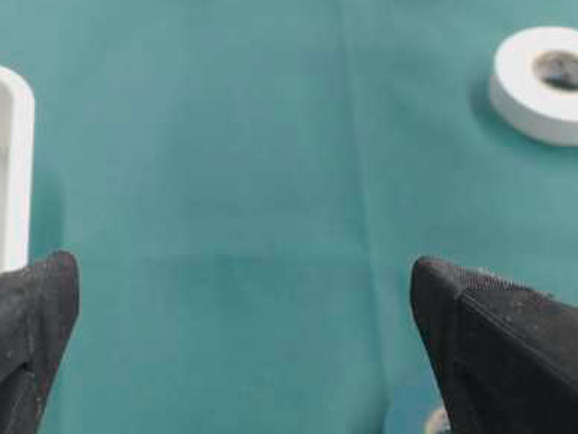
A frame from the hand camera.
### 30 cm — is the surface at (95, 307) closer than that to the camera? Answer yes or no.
no

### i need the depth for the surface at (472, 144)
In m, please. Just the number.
0.521

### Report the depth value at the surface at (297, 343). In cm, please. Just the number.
43.3

